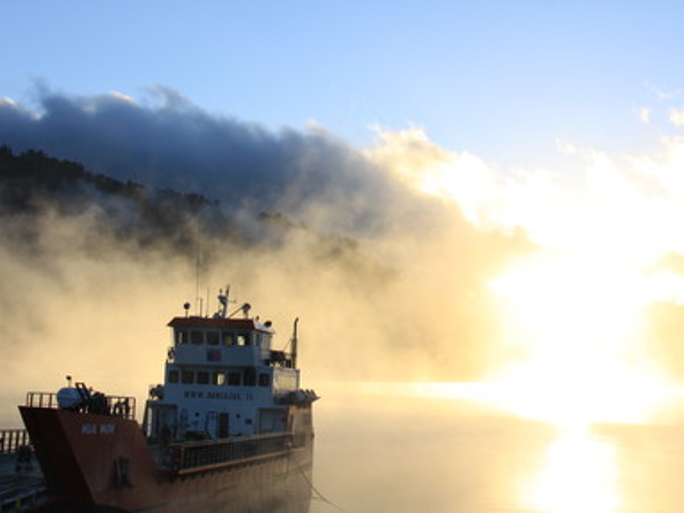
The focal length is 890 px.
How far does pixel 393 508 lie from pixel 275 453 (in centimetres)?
710

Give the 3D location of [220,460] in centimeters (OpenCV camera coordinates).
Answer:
(-536, 902, 4033)

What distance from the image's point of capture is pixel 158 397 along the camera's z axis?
48.5 metres

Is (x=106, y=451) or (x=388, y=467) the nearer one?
(x=106, y=451)

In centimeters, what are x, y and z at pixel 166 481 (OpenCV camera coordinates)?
(-634, 817, 3317)

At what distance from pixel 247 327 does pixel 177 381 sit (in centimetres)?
486

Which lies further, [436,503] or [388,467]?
[388,467]

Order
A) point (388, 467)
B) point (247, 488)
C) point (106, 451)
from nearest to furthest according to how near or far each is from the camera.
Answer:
point (106, 451) → point (247, 488) → point (388, 467)

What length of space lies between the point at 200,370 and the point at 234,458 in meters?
6.65

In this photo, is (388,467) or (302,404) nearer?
(302,404)

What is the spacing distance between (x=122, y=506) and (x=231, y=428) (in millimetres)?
16873

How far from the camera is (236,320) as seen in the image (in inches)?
1794

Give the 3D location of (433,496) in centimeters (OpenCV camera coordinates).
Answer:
(549, 1436, 5448)

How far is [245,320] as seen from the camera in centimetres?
4500

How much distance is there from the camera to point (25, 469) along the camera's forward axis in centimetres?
3538

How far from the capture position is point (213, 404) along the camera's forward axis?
46.8m

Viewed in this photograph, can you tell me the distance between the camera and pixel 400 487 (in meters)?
58.4

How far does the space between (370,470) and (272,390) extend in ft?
75.5

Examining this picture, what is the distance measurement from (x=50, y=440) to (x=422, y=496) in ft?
102

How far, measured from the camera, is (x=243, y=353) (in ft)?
153

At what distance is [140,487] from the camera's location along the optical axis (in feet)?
103

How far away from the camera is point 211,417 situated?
1840 inches

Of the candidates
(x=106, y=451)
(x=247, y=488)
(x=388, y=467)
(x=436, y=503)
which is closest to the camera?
(x=106, y=451)
